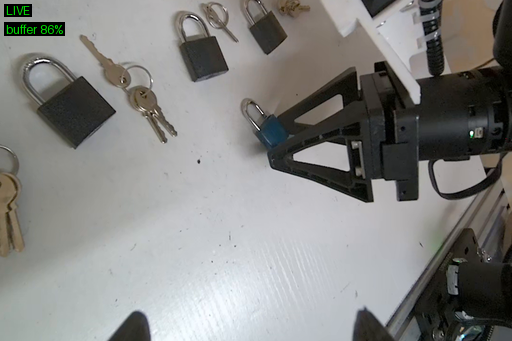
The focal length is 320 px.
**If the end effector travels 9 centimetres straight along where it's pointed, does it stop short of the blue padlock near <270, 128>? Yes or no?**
yes

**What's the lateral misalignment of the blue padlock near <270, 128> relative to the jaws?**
Should be 1.7 centimetres to the right.

